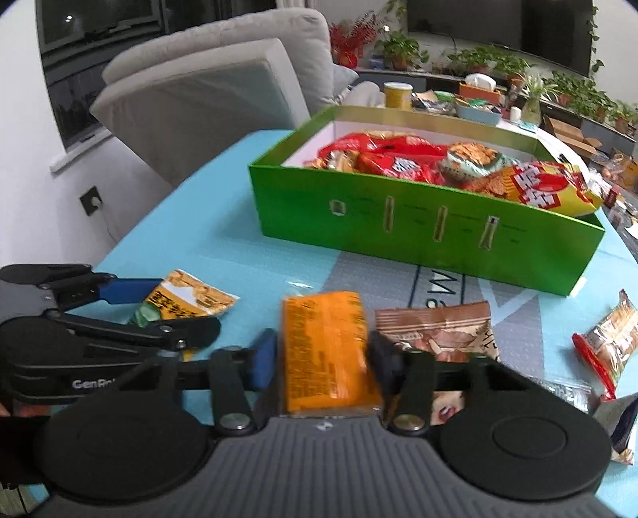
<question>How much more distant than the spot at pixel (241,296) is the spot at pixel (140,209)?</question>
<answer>0.863 meters</answer>
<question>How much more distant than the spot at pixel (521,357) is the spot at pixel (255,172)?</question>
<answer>0.062 meters</answer>
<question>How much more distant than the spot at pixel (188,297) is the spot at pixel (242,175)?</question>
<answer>0.173 meters</answer>
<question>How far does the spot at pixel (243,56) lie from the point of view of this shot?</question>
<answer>0.374 meters</answer>
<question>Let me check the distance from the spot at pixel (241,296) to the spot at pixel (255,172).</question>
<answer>0.095 meters</answer>
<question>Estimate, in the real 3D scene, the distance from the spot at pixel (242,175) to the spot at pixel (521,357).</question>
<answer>0.355 meters</answer>
